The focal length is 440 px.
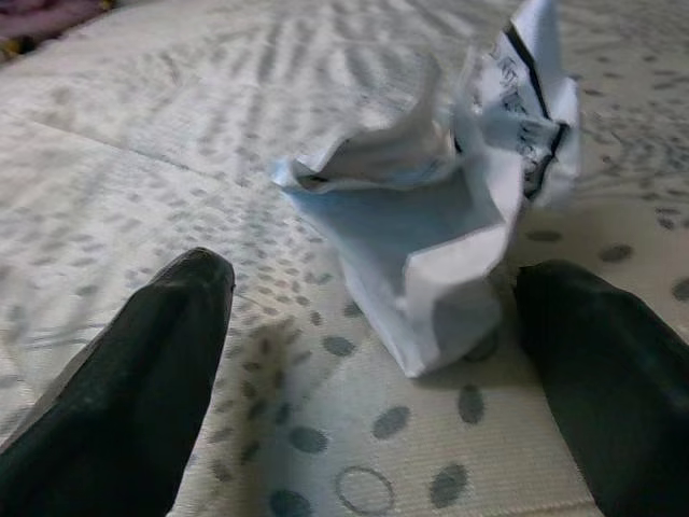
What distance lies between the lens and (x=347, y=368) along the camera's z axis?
0.332ft

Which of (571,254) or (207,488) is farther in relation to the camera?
(571,254)

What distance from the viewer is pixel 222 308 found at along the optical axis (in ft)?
0.322

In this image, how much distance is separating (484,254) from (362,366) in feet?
0.133

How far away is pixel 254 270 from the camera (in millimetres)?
137

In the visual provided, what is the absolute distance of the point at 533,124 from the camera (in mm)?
92

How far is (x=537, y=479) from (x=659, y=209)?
8.8cm

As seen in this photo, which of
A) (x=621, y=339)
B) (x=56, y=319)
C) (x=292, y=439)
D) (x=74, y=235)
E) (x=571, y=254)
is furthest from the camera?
(x=74, y=235)

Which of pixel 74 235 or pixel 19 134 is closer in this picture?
pixel 74 235

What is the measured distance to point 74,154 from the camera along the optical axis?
26.9cm

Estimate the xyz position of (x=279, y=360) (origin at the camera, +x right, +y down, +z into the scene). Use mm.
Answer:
(-16, 25, 108)

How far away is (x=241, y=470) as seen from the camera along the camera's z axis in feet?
0.287

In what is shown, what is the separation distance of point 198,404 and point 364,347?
0.039m

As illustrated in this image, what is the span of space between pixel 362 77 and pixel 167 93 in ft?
0.549

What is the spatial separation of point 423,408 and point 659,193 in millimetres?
98

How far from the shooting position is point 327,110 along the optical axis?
0.776 ft

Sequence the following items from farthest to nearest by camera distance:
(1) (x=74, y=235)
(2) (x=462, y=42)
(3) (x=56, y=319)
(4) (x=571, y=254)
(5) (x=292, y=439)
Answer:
(2) (x=462, y=42) → (1) (x=74, y=235) → (3) (x=56, y=319) → (4) (x=571, y=254) → (5) (x=292, y=439)

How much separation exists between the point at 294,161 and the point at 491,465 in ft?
0.248

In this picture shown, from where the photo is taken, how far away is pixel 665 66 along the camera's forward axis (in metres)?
0.197

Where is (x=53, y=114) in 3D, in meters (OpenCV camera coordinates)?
(-0.244, -0.120, 0.368)

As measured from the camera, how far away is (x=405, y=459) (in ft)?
0.270

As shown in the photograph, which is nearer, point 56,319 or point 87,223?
point 56,319

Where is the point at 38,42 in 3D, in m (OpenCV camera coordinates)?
(-0.595, -0.418, 0.856)
